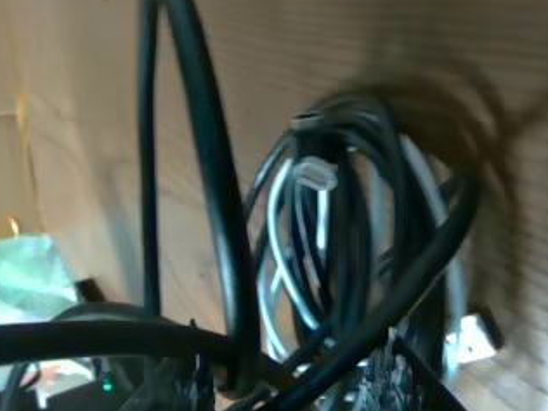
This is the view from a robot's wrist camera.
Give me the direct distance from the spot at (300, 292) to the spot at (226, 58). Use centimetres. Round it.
12cm.

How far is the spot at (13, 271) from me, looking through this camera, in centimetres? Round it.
99cm.

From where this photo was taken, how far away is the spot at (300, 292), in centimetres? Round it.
19cm.

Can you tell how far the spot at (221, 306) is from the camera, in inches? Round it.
13in.

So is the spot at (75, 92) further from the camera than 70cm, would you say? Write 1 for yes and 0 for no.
0

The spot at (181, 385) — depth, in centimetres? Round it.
9cm.

